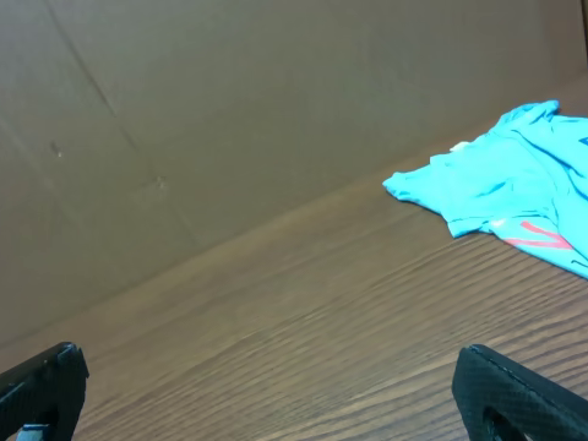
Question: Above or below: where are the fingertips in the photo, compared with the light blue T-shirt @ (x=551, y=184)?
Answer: below

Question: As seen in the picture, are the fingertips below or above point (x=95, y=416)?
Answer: above

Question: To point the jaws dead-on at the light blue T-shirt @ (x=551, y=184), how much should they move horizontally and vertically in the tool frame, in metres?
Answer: right: 0.284 m / down: 0.063 m

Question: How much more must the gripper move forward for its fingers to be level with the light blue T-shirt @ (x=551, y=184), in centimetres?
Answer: about 30.8 cm

